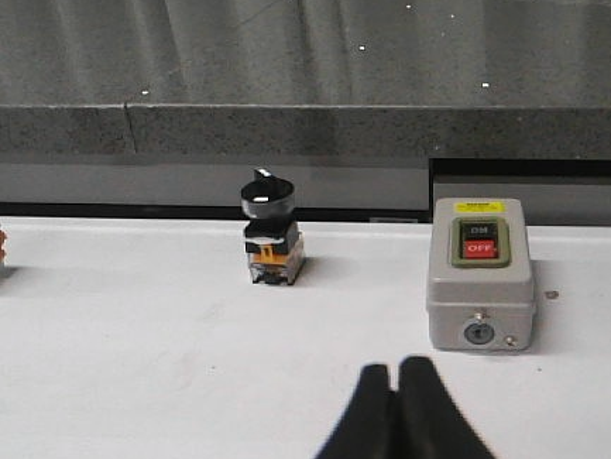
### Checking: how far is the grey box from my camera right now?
Its depth is about 381 mm.

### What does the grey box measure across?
57 mm or so.

